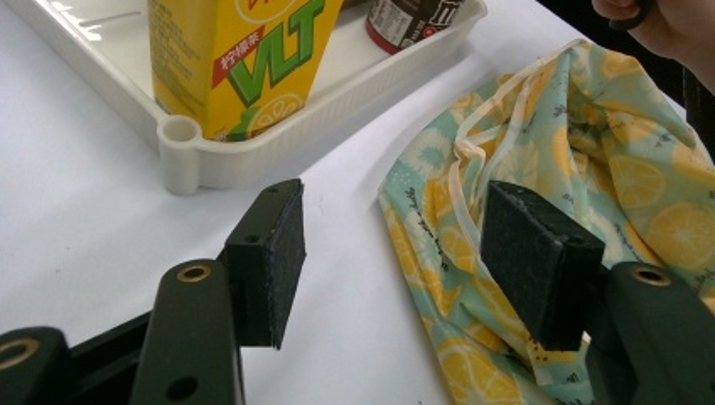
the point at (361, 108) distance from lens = 25 centimetres
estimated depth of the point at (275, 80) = 17 centimetres
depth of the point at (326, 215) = 20 centimetres
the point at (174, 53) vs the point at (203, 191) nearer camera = the point at (174, 53)
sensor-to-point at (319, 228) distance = 19 centimetres
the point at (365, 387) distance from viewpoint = 16 centimetres
